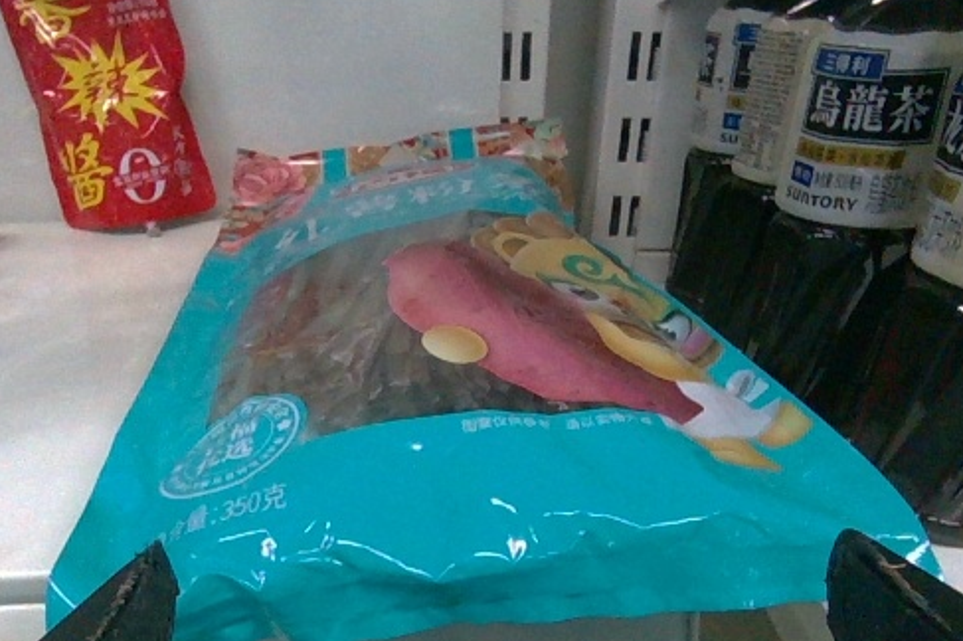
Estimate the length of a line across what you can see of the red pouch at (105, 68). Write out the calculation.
Actual size ≈ 8.8 cm
Opposite edges: (32, 92), (181, 45)
Size in the image = √((181 − 32)² + (92 − 45)²) = 156 px
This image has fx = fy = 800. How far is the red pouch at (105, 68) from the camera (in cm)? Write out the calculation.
Distance = focal length × actual size ÷ size in the image = 800 × 8.8 ÷ 156 = 45.1 cm
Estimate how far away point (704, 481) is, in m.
0.19
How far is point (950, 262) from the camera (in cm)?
26.4
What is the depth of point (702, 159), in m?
0.46
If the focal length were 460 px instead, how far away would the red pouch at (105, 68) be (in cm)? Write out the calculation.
Distance = focal length × actual size ÷ size in the image = 460 × 8.8 ÷ 156 = 25.9 cm
